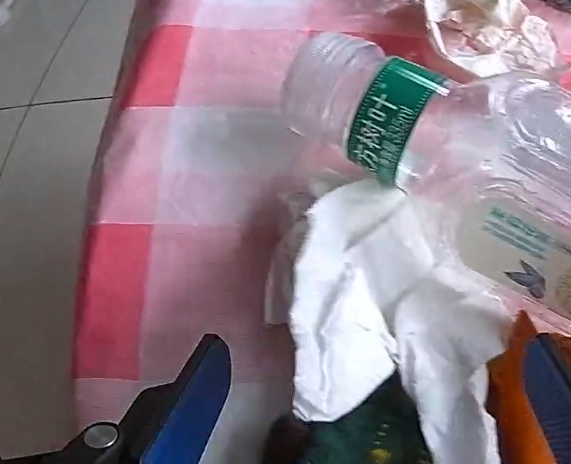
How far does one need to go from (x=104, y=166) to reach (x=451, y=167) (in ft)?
0.41

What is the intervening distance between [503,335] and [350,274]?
4.7cm

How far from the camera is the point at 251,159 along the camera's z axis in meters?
0.17

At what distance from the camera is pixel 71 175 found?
701 mm

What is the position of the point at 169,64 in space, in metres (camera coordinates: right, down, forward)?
(-0.053, -0.072, 0.195)

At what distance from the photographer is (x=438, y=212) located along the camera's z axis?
126 mm

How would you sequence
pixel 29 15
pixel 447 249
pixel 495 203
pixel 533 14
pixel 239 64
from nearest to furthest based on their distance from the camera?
1. pixel 495 203
2. pixel 447 249
3. pixel 239 64
4. pixel 533 14
5. pixel 29 15

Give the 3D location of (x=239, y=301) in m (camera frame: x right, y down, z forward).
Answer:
(-0.014, 0.021, 0.145)

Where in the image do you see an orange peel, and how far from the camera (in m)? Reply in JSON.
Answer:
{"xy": [519, 448], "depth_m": 0.106}

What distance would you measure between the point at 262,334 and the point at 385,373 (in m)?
0.04

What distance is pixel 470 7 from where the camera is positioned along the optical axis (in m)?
0.19

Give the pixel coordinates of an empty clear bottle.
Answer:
(514,187)

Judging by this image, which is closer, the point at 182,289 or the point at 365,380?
the point at 365,380

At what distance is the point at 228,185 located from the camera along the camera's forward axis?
166mm

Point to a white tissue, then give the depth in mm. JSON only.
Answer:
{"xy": [392, 301], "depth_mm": 127}

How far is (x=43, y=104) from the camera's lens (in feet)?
2.58

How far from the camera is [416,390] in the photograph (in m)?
0.11

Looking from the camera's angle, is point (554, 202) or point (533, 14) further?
point (533, 14)

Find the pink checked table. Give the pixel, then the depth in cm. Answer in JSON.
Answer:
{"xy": [191, 179], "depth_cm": 16.7}

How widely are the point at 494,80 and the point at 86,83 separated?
33.47 inches

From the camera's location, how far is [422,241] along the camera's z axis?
13.6cm
